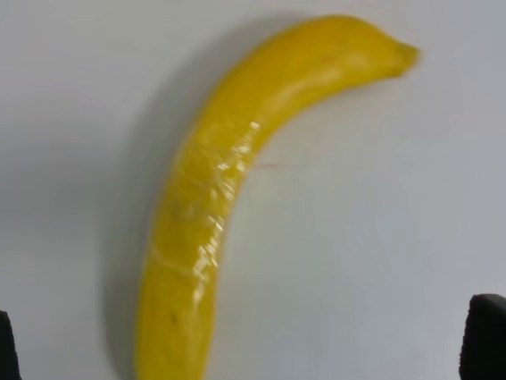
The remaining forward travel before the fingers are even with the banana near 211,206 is 7.8 cm.
